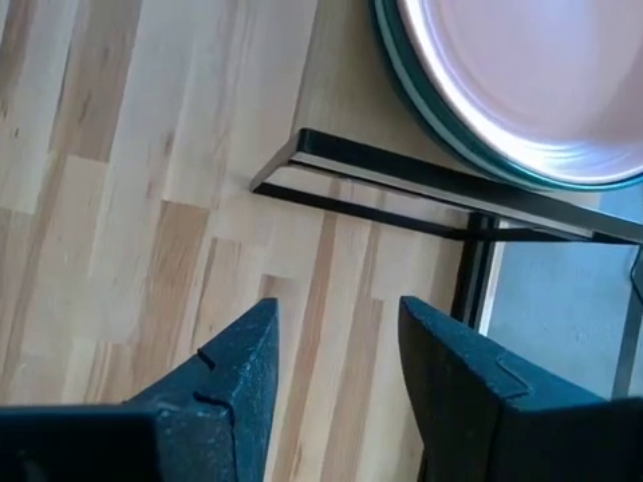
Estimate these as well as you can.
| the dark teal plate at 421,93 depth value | 7.6 in |
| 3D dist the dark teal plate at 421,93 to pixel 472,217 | 9.8 in |
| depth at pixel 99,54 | 12.7 in |
